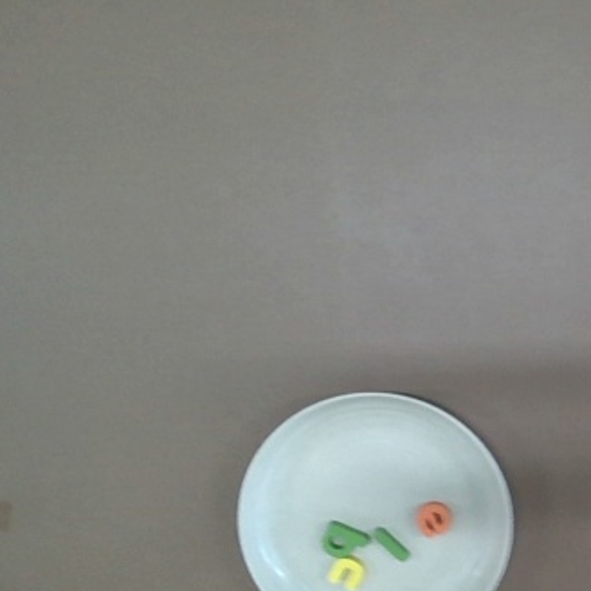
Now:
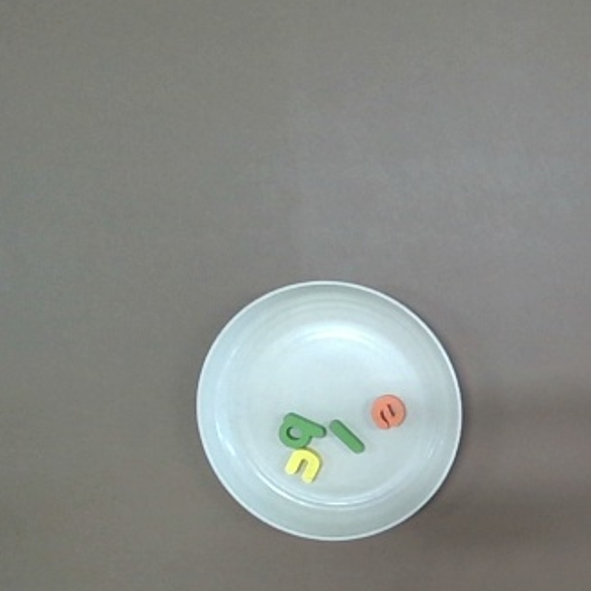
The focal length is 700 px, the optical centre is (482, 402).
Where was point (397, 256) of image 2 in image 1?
[442, 362]
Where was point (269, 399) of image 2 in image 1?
[311, 507]
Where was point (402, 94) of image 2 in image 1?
[448, 198]
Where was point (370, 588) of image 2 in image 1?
out of view
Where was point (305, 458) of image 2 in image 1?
[348, 567]
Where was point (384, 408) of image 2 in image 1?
[430, 515]
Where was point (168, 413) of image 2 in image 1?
[206, 521]
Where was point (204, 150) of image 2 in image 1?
[243, 256]
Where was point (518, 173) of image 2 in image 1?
[567, 277]
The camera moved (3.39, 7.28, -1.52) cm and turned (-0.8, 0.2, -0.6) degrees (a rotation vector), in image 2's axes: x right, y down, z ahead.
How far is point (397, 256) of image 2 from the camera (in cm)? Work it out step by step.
In image 1: (442, 362)
Lens distortion: small
Without the rotation = (442, 362) rotated by (0.8, -0.2, 0.6) degrees = (440, 352)
Shift in y = 352 − 256 = 96 px
Pixels from centre = 352 − 402 = -50 px
Depth = (focal length × move down − pixels from centre × move ahead) ÷ shift = (700 × 7.28 − (-50) × (-1.52)) ÷ 96 = (5096 − 76) ÷ 96 = 5020 ÷ 96 = 52.3 cm
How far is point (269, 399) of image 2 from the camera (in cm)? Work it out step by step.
In image 1: (311, 507)
Lens distortion: small
Without the rotation = (311, 507) rotated by (0.8, -0.2, 0.6) degrees = (308, 495)
Shift in y = 495 − 399 = 96 px
Pixels from centre = 495 − 402 = 93 px
Depth = (focal length × move down − pixels from centre × move ahead) ÷ shift = (700 × 7.28 − 93 × (-1.52)) ÷ 96 = (5096 − (-141.36)) ÷ 96 = 5237.36 ÷ 96 = 54.6 cm
